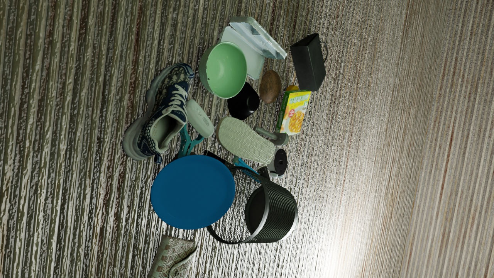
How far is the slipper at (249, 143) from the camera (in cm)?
111.6
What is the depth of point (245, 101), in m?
1.067
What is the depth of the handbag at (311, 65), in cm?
132.8
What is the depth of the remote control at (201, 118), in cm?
95.6
